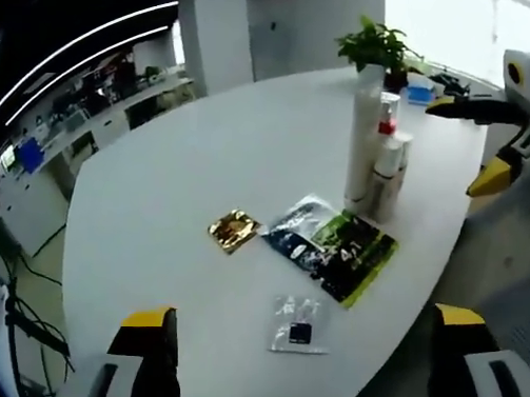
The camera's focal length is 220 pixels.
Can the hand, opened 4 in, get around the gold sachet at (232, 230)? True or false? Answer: True.
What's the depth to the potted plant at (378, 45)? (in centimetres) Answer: Roughly 77.0 cm.
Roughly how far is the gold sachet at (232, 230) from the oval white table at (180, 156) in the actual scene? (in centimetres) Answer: My estimate is 32.0 cm.
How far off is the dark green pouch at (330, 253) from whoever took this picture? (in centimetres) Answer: It's about 27.3 cm away.
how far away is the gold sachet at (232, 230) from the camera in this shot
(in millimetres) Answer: About 314 mm.
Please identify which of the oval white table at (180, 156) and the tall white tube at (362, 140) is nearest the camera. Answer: the tall white tube
